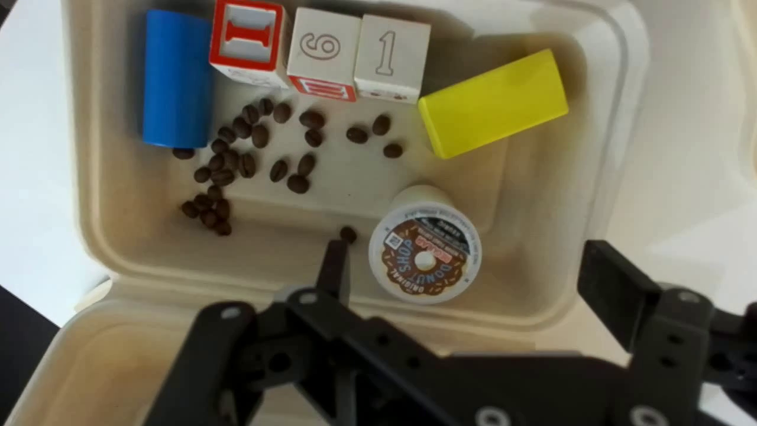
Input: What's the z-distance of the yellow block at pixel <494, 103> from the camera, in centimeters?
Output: I'd say 19 cm.
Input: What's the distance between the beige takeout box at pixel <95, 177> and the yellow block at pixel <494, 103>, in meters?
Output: Looks like 0.18 m.
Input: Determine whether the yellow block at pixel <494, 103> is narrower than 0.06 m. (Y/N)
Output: Y
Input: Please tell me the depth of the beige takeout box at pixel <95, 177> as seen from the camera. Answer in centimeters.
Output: Maybe 20 cm.
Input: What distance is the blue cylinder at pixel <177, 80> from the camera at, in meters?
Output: Estimated at 0.20 m.
